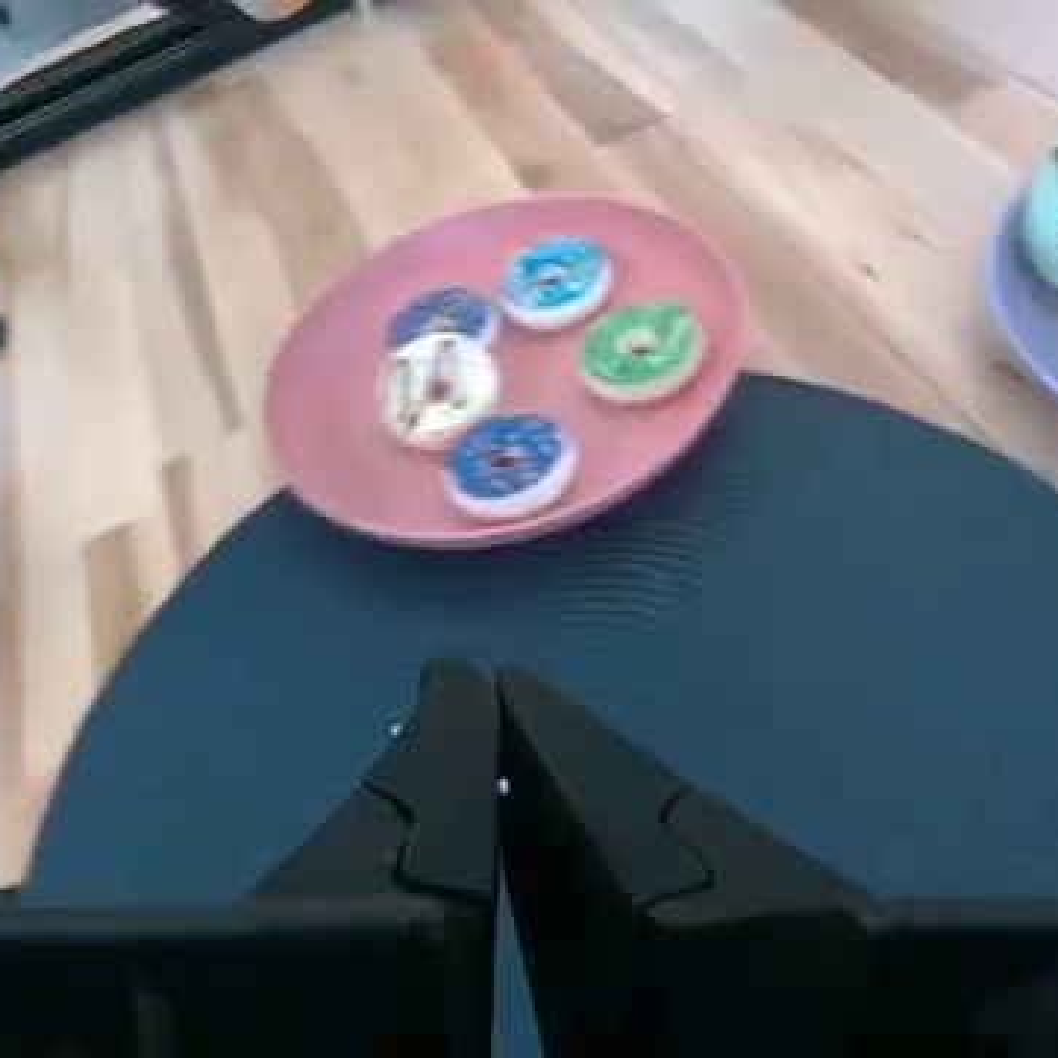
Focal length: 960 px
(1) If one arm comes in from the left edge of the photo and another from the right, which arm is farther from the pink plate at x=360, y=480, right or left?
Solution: right
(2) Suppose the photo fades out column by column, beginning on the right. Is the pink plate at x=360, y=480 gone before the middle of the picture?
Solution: no
